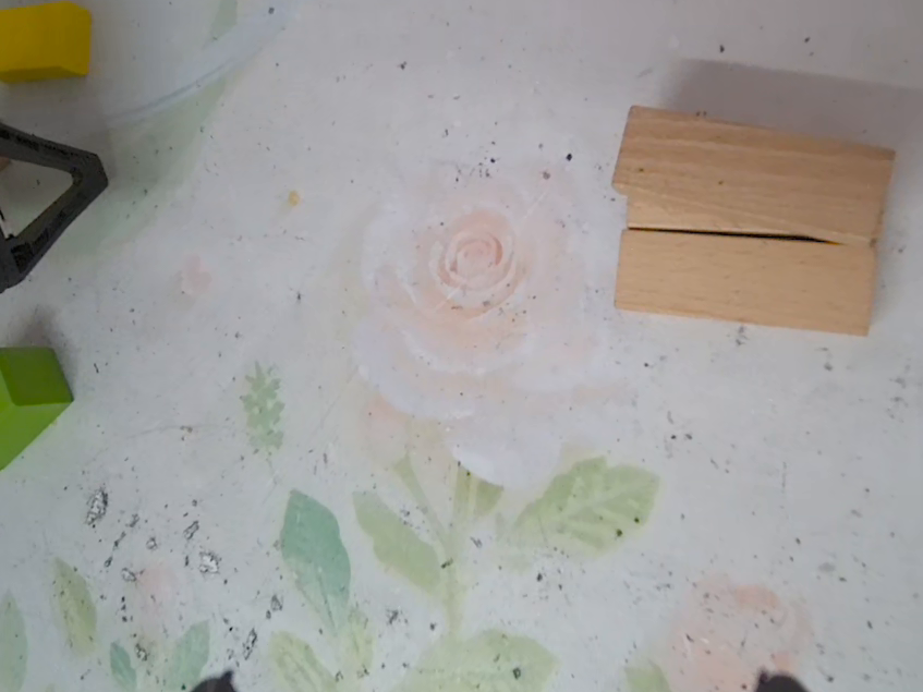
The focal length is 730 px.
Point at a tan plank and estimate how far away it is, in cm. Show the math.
Pixel: (728, 278)
Endpoints: (617, 268), (872, 291)
Apparent span = √((872 − 617)² + (291 − 268)²) = 256 px
Physical span ≈ 7.4 cm
Distance from the camera = focal length × physical span / apparent span = 730 × 7.4 / 256 = 21.1 cm
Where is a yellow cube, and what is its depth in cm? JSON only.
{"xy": [31, 41], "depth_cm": 35.2}
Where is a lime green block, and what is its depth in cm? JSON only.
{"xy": [9, 396], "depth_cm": 32.6}
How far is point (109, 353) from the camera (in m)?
0.344
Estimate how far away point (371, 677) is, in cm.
28.3
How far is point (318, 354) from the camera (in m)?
0.299
